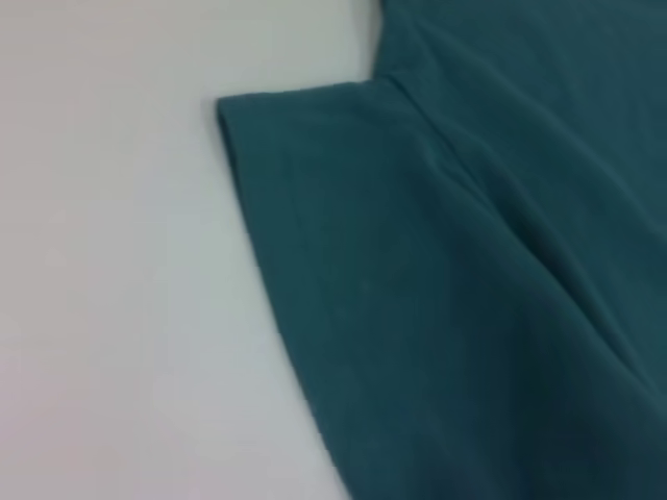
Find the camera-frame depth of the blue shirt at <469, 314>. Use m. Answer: 0.234
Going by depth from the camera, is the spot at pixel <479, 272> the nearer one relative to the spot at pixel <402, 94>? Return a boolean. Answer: true
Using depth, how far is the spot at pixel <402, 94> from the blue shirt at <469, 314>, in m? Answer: 0.106
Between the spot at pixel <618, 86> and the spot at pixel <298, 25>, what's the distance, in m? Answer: 0.188
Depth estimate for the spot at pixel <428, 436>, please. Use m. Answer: 0.206
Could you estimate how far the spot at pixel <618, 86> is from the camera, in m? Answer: 0.354
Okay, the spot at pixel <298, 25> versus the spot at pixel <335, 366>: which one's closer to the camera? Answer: spot at pixel <335, 366>
